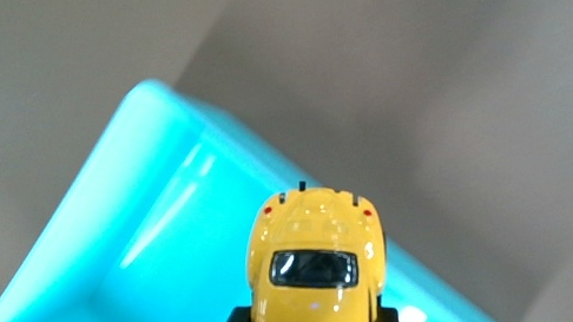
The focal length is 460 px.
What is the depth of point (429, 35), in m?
0.35
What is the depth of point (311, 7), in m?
0.36
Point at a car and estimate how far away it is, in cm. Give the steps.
Pixel: (316, 251)
Endpoints: (252, 316), (375, 318)
Size in pixels = sqrt((375 - 252)**2 + (318 - 316)**2) = 123 px
Actual size ~ 3.9 cm
Depth = focal length * actual size / size in pixels = 460 * 3.9 / 123 = 14.6 cm
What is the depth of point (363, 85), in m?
0.36
